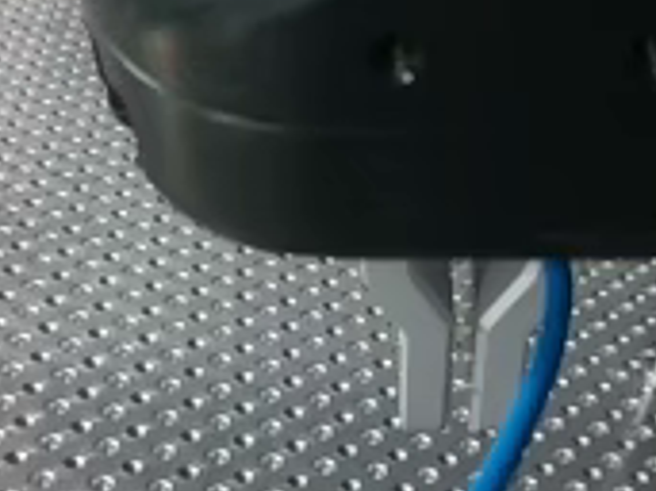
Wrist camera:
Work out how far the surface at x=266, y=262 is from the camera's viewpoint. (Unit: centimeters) Depth: 55.2 cm.
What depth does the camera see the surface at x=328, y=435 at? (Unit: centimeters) It's roughly 45.3 cm from the lens.
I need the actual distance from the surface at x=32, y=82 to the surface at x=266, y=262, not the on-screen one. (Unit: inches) About 8.3 in apart.
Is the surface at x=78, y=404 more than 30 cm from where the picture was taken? yep
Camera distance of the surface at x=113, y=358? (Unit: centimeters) That's 46.8 cm.
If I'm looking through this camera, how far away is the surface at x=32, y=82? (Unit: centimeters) The surface at x=32, y=82 sits about 67.6 cm away.
